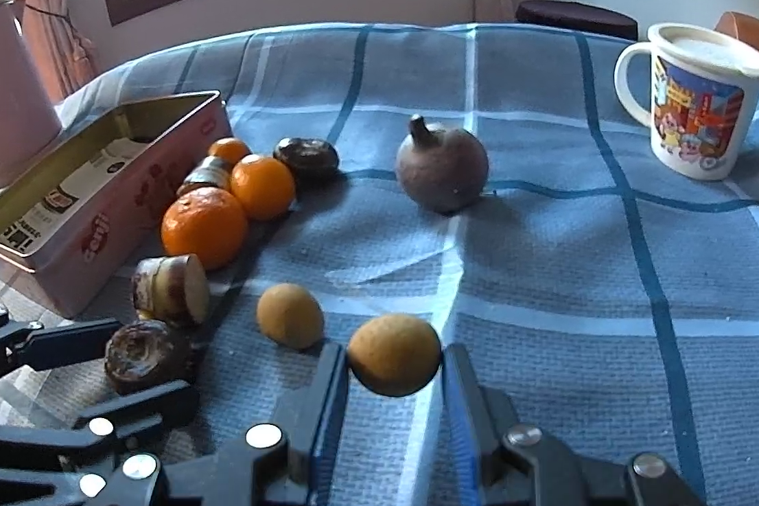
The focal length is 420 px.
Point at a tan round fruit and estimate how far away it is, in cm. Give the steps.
Pixel: (394, 351)
Edges: (347, 355), (440, 355)
Size in the image = 440 - 347 = 93 px
Real size ~ 2.6 cm
Distance from the camera = focal length * real size / size in the image = 420 * 2.6 / 93 = 11.7 cm
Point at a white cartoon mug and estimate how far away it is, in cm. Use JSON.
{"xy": [707, 76], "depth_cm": 19.2}
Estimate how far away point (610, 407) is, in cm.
13.6
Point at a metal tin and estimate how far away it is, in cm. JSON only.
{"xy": [89, 231], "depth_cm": 19.4}
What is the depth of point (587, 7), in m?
1.76
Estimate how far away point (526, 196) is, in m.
0.24
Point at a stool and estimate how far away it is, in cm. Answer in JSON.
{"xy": [558, 14], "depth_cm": 161.1}
